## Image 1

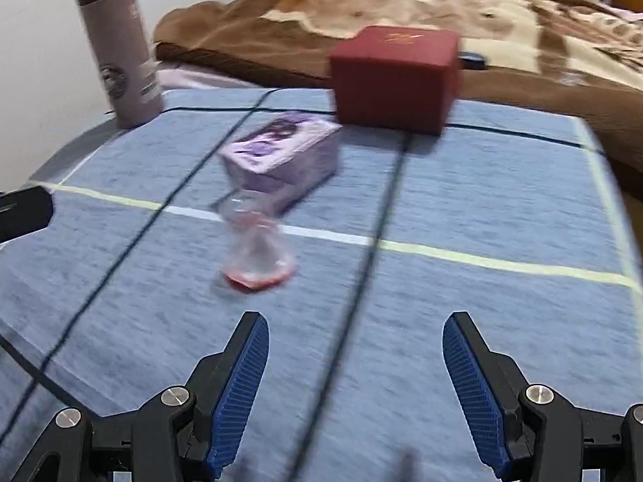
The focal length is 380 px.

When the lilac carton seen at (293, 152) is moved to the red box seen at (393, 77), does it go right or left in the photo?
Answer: right
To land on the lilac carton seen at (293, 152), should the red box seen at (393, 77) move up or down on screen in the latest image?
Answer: down
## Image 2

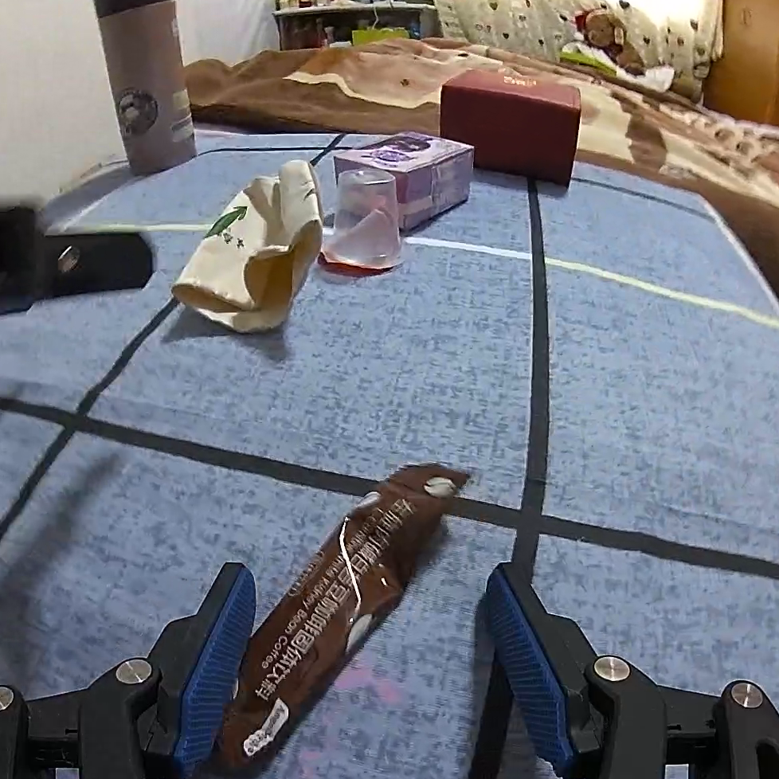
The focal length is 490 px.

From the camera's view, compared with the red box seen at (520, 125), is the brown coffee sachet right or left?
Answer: left
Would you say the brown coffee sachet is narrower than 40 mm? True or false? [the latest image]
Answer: true
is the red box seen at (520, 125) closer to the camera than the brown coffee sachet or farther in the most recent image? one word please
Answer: farther
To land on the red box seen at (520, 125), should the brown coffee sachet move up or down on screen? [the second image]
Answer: up
